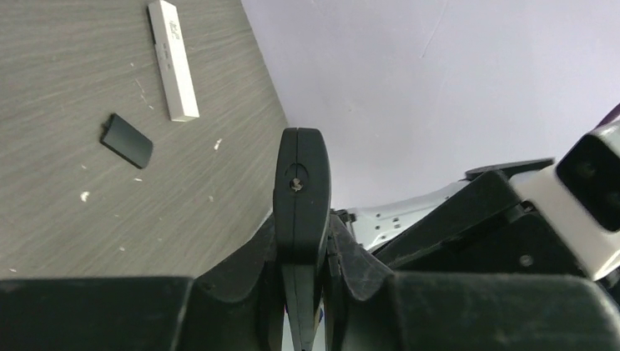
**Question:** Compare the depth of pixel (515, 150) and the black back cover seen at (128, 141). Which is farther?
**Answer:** pixel (515, 150)

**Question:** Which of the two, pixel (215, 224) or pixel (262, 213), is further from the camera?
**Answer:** pixel (262, 213)

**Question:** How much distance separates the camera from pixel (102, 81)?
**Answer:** 0.372 m

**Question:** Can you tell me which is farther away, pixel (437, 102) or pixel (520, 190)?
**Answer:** pixel (437, 102)

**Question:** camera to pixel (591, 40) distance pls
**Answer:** 0.646 m

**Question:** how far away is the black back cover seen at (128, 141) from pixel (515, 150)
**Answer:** 0.738 m

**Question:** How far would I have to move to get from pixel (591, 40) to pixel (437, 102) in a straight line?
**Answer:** 0.281 m

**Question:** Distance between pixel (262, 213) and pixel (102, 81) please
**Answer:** 0.326 m

